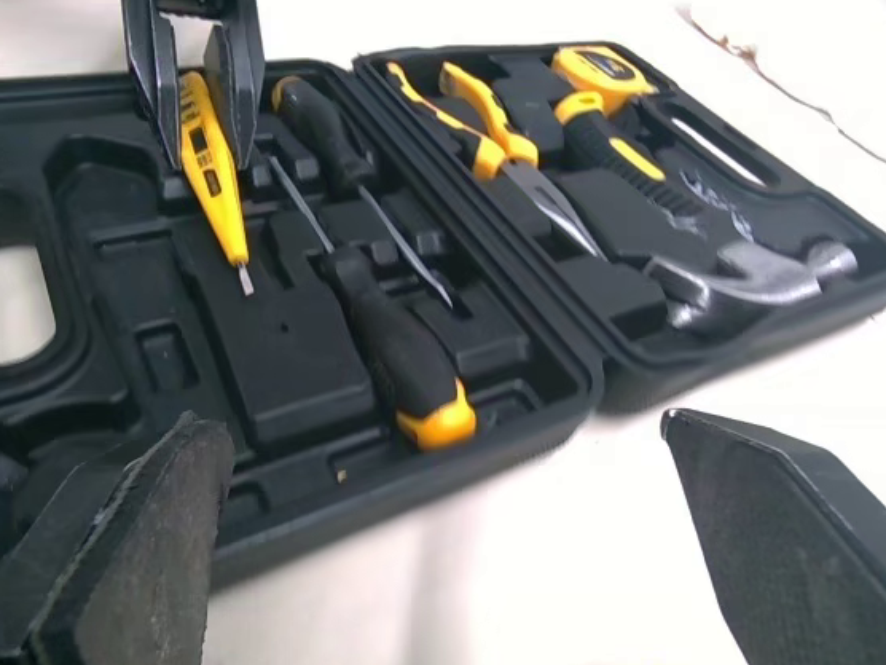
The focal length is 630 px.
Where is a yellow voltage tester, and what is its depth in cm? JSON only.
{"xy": [207, 160], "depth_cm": 23.2}
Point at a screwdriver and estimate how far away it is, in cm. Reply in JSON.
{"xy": [306, 109], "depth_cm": 27.9}
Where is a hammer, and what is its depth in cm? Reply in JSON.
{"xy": [759, 279], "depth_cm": 24.9}
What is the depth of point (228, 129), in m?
0.24
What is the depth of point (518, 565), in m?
0.18
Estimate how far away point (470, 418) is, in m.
0.18
